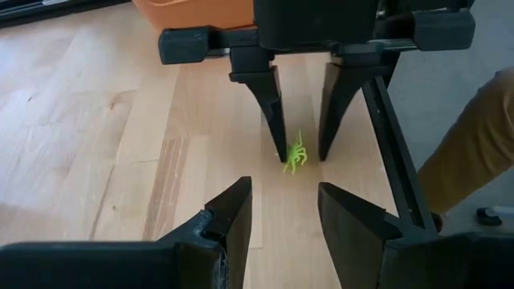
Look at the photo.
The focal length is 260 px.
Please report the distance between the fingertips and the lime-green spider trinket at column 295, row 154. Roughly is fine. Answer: About 10 cm.
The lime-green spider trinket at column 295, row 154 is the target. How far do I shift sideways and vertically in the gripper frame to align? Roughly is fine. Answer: Right 2 cm / down 2 cm.
